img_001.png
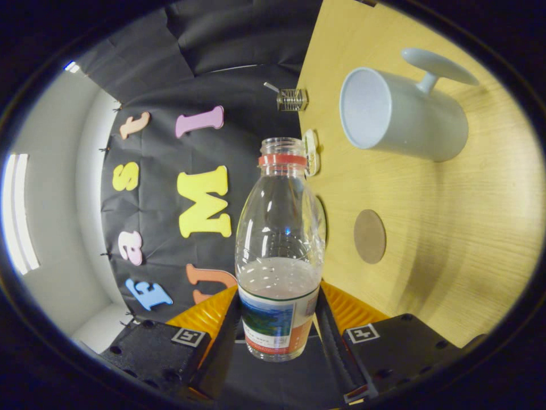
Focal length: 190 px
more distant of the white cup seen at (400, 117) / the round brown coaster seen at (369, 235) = round brown coaster
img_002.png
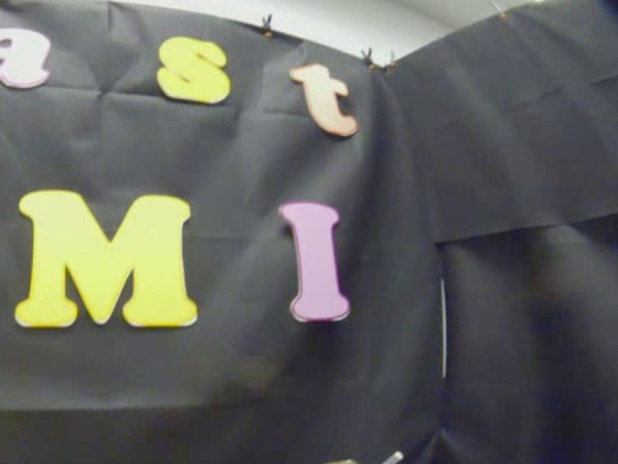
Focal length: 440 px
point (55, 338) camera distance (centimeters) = 62.4
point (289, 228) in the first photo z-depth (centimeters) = 10.3
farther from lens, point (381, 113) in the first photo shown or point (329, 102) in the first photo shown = point (329, 102) in the first photo shown
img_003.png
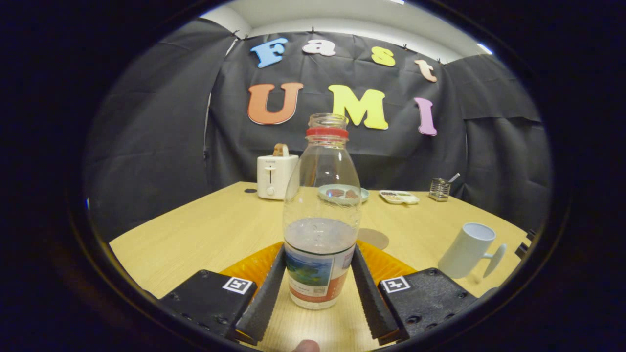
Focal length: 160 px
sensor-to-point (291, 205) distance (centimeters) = 11.3
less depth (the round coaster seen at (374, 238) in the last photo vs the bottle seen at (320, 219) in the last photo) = bottle
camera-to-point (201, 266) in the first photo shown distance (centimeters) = 84.0
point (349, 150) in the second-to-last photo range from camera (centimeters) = 121.6
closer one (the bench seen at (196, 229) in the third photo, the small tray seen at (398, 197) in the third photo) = bench
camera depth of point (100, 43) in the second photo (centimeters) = 94.5
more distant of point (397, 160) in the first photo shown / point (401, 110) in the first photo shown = point (397, 160) in the first photo shown
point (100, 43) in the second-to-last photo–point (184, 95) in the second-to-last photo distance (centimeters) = 27.1
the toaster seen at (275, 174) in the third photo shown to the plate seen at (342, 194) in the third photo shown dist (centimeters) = 44.3
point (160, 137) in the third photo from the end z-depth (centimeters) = 85.8
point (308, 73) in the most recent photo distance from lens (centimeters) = 73.7
